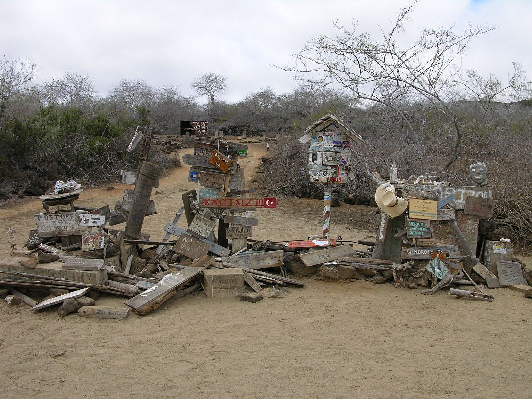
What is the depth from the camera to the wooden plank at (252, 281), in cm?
598.8
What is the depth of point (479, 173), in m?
6.680
